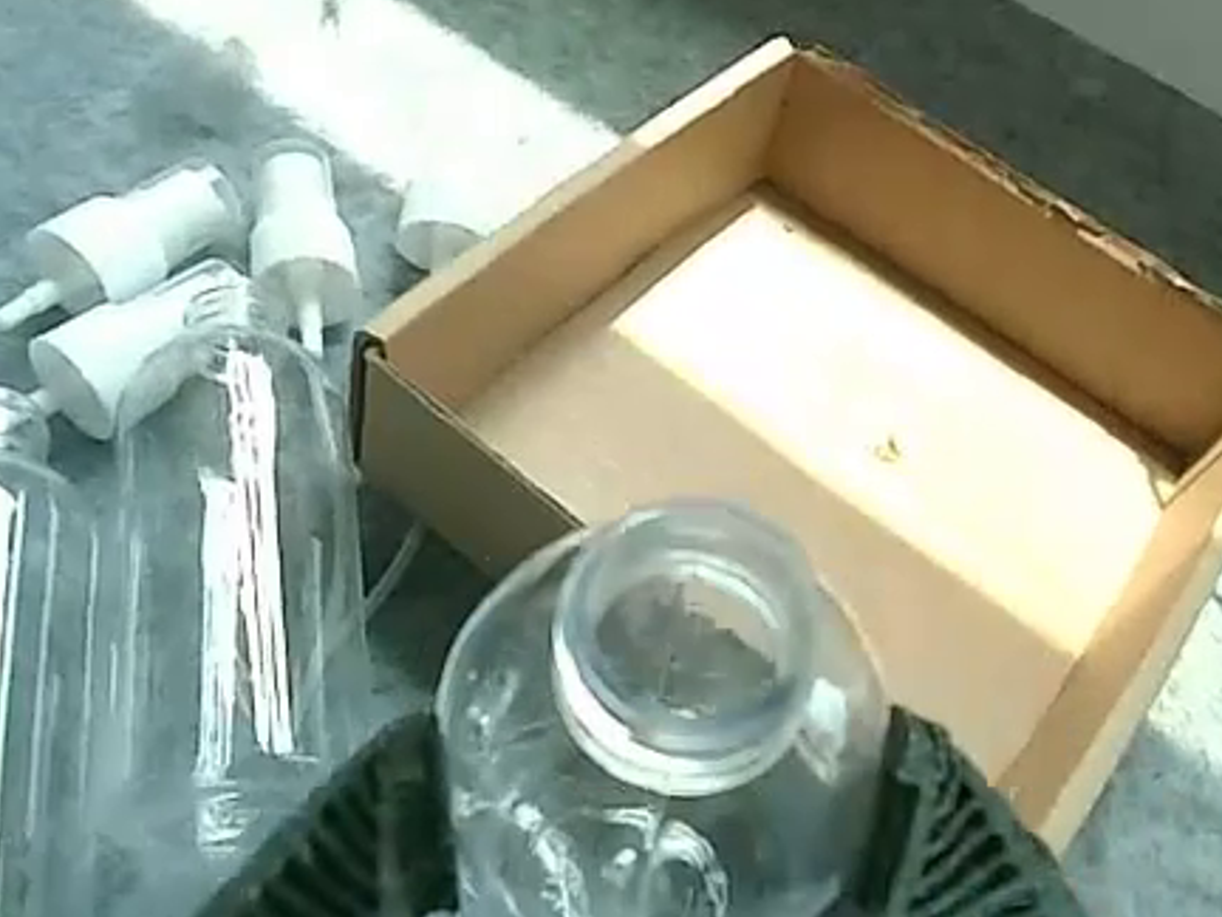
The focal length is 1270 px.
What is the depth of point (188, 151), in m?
0.285
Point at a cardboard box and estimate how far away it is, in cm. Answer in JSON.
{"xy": [804, 309], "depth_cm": 29.9}
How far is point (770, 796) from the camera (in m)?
0.115
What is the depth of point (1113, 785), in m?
0.252
